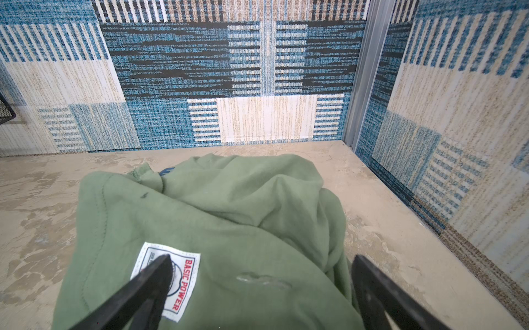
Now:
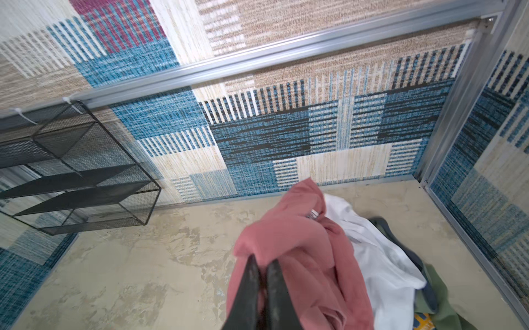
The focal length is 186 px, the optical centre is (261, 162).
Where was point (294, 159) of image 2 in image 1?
[214, 101]
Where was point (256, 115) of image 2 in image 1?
[164, 22]
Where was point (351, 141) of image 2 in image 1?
[276, 85]
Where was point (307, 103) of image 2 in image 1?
[225, 18]
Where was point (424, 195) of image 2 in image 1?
[348, 150]
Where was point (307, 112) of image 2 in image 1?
[227, 32]
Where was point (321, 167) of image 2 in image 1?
[246, 118]
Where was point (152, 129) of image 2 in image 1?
[9, 9]
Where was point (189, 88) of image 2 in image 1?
out of view
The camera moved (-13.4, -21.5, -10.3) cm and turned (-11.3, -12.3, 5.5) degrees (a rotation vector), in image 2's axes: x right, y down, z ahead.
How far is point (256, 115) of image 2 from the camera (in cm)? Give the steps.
In image 1: (164, 22)
Lens distortion: small, but non-square pixels can throw off triangulation
Estimated depth ≈ 45.9 cm
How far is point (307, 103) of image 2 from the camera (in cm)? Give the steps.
In image 1: (225, 18)
Lens distortion: small, but non-square pixels can throw off triangulation
Estimated depth ≈ 43.4 cm
